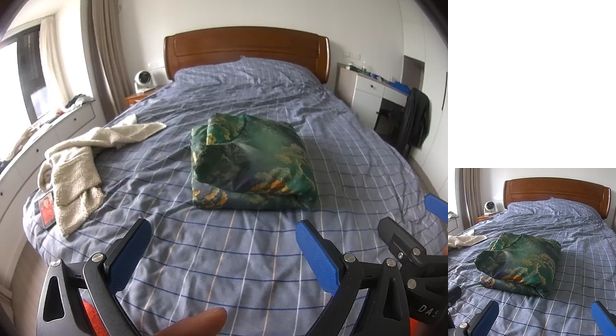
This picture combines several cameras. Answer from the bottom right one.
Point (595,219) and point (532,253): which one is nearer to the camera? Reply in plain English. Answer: Point (532,253) sits closer.
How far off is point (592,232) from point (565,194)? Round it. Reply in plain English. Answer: I'd say 98 centimetres.
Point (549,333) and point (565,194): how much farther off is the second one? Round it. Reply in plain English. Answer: Looks like 133 centimetres.
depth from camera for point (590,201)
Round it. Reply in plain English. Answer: 148 centimetres.
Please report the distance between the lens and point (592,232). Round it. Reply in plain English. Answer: Point (592,232) sits about 90 centimetres away.
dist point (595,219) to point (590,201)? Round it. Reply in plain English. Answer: Roughly 42 centimetres.
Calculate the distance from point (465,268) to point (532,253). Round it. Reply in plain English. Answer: ~35 centimetres
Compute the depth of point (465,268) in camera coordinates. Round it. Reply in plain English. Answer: Estimated at 49 centimetres.
